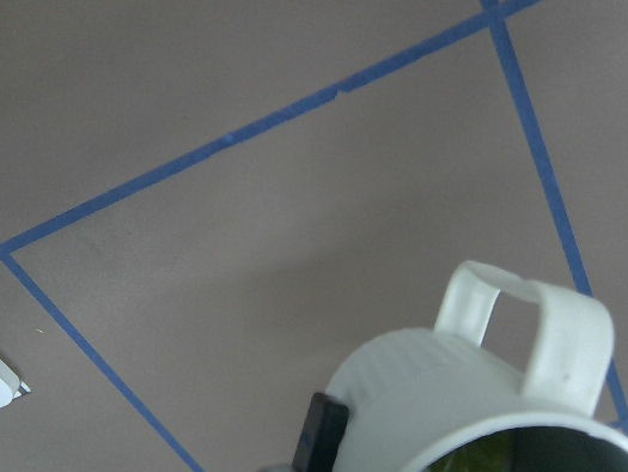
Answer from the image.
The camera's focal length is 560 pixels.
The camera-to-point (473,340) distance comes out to 26.5 centimeters.
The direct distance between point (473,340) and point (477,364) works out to 5.6 centimeters.
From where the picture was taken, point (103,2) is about 33.6 centimeters away.
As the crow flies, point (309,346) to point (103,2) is 29.9 centimeters.
